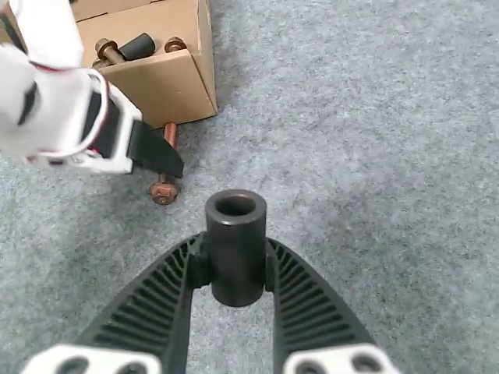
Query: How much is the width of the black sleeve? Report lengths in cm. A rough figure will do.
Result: 2 cm.
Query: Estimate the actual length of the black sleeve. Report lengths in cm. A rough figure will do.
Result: 4 cm.
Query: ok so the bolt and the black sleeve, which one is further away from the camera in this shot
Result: The bolt.
